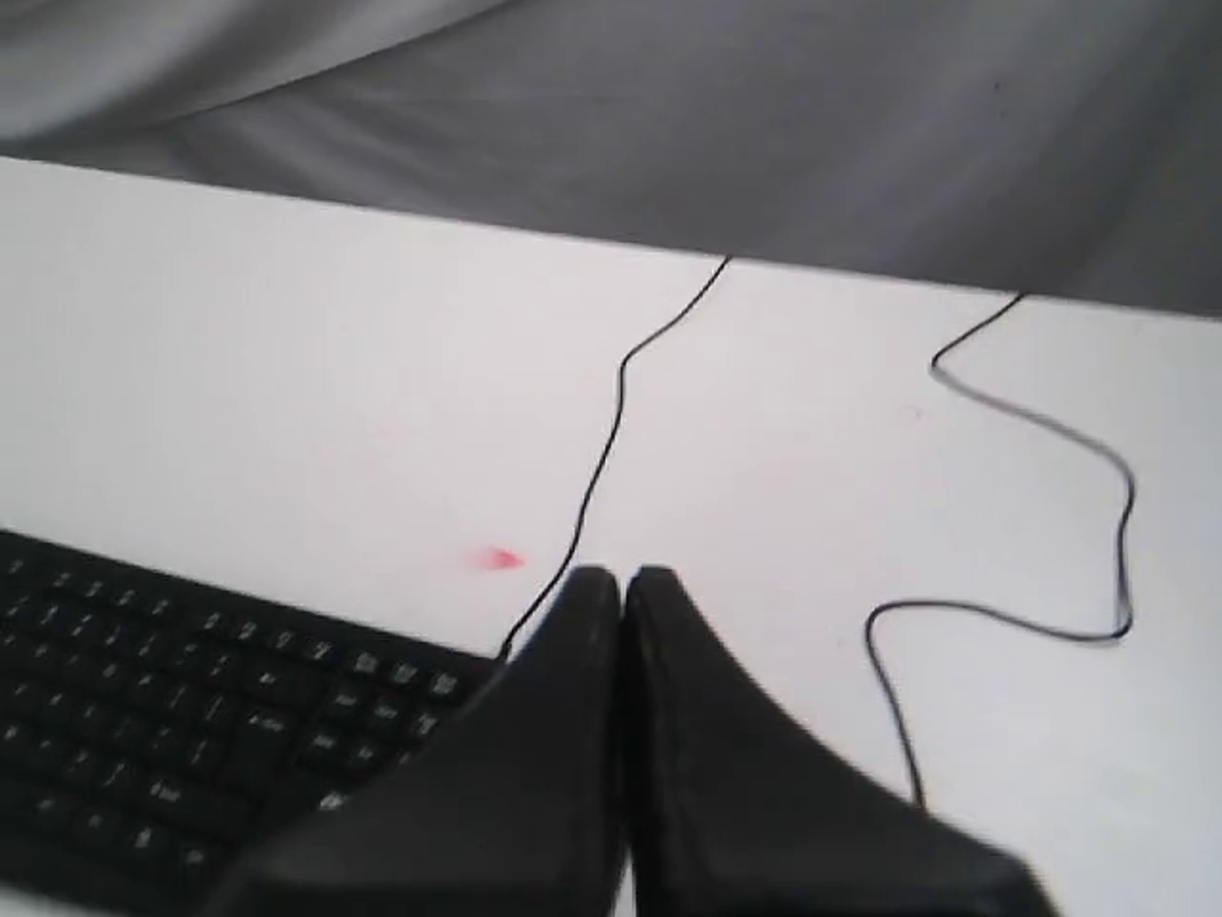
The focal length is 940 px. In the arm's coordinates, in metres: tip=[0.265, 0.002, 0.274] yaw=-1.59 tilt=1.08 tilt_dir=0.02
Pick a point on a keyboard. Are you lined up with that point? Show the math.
Keyboard: at (184, 717)
Spot straight below the gripper: below the picture
Offset right in the picture ≈ -0.197 m
Offset up in the picture ≈ 0.120 m
Picture right, in the arm's axes = (cos(yaw), sin(yaw)) = (cos(-1.59), sin(-1.59)) = (-0.019, -1.000)
Picture up, in the arm's axes = (-sin(yaw), cos(yaw)) = (1.000, -0.019)
Move = offset right × picture right + offset up × picture up = -0.197 × (-0.019, -1.000) + 0.120 × (1.000, -0.019) = (0.124, 0.195) m
Goal = tip + move = (0.265, 0.002) + (0.124, 0.195) = (0.389, 0.197) m
Distance to move = √(0.124² + 0.195²) = 0.231 m
Lined up (within 0.02 m)? 0.231 ≥ 0.02, so no
